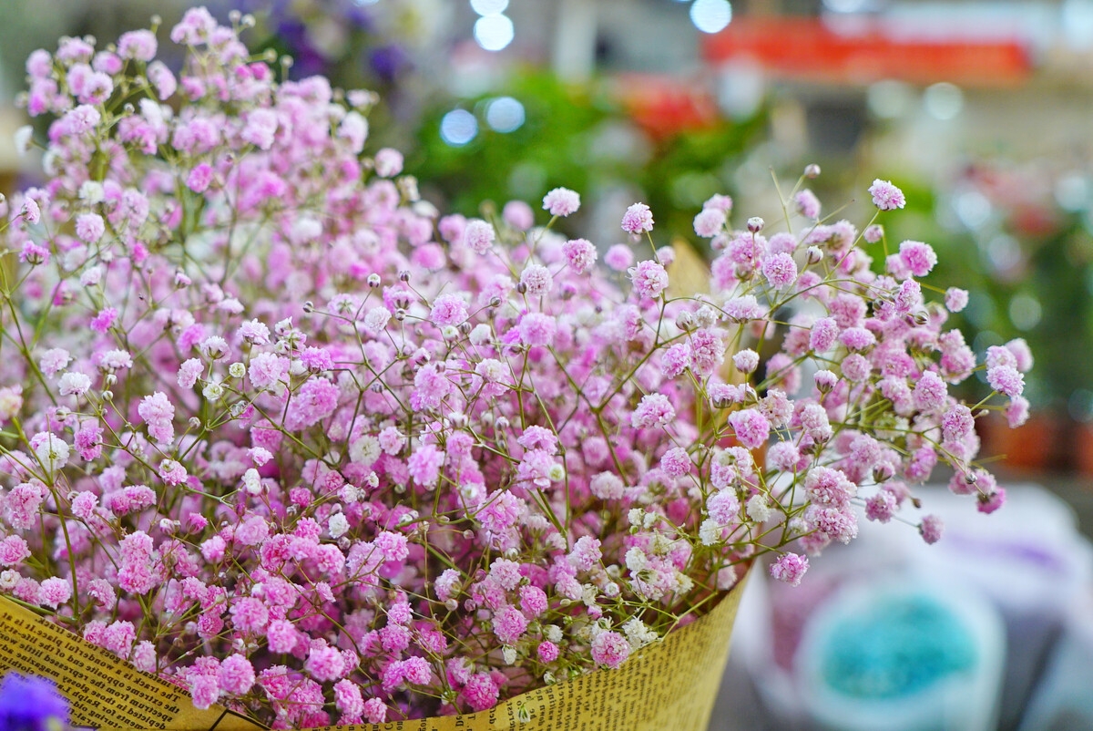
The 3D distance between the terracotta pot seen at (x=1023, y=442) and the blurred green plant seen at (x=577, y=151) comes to 71 centimeters.
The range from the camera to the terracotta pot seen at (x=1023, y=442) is 193 centimeters.
